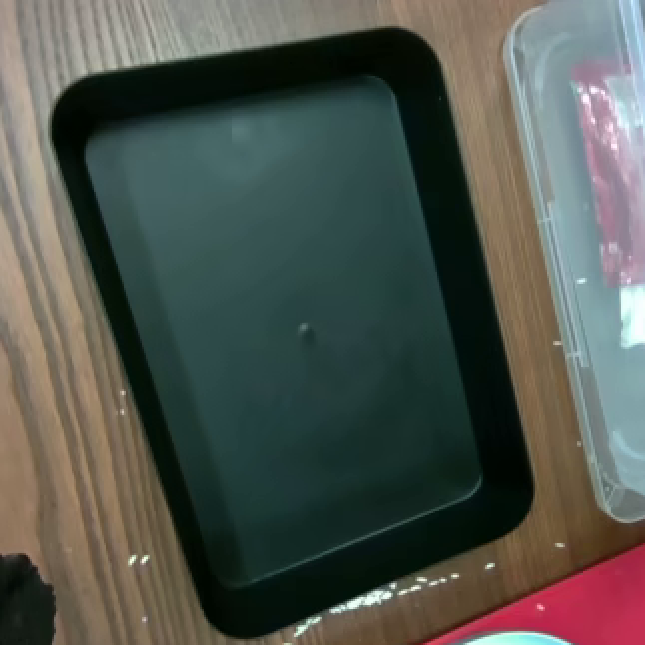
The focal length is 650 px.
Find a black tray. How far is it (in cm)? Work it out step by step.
Position in the image: (264, 172)
Edge pixels: (229, 55), (396, 578)
Apparent size = √((396 − 229)² + (578 − 55)²) = 549 px
Real size ≈ 28.4 cm
Distance from the camera = focal length × real size / apparent size = 650 × 28.4 / 549 = 33.6 cm
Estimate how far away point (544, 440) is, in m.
0.405
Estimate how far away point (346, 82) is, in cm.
34.8
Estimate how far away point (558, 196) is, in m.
0.390
